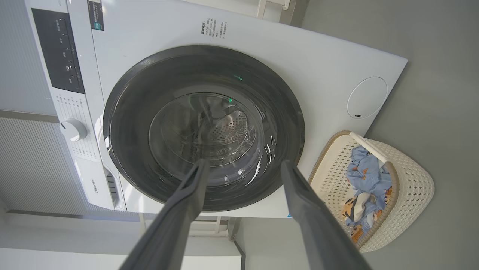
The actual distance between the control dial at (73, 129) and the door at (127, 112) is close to 16.0 cm.
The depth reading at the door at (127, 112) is 37.0 cm.
